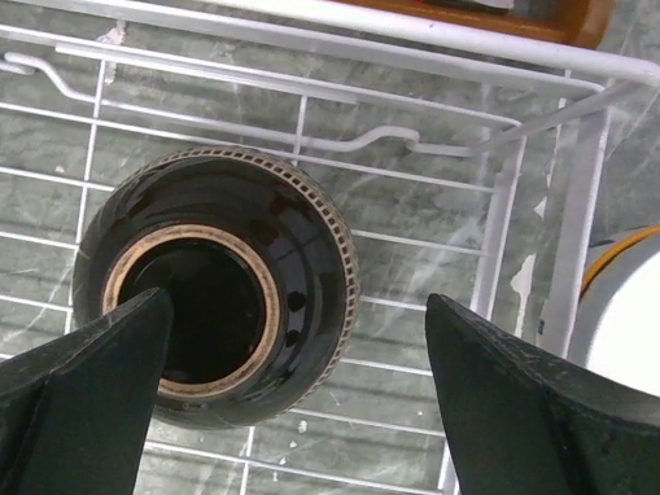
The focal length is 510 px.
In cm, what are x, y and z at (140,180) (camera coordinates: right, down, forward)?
(-6.4, -2.3, 16.9)

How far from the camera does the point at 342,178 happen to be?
255 mm

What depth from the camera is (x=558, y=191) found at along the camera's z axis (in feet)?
0.85

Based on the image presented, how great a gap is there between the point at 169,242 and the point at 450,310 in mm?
85

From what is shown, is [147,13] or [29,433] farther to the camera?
[147,13]

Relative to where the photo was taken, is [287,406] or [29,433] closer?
[29,433]

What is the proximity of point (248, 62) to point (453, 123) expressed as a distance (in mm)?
106

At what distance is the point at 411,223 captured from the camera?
0.848 feet

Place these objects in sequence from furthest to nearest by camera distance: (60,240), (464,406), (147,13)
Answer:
1. (60,240)
2. (147,13)
3. (464,406)

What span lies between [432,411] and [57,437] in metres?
0.21

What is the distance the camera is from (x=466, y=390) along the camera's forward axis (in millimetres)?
120

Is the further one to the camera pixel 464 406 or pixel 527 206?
pixel 527 206

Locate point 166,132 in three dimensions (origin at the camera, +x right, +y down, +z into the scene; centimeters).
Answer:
(-8.2, -5.8, 25.0)

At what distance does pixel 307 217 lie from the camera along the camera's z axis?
174mm

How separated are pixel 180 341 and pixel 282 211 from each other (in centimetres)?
5.3

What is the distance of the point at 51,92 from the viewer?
0.806ft

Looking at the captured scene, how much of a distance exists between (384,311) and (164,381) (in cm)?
13.1

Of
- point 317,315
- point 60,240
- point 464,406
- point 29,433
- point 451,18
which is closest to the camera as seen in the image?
point 29,433

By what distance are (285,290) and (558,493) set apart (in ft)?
0.31

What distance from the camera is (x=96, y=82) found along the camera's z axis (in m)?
0.25

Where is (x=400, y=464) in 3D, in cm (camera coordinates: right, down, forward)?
(3.6, 11.3, 26.7)

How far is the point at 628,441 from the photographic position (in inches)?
2.56

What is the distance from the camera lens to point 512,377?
96 mm
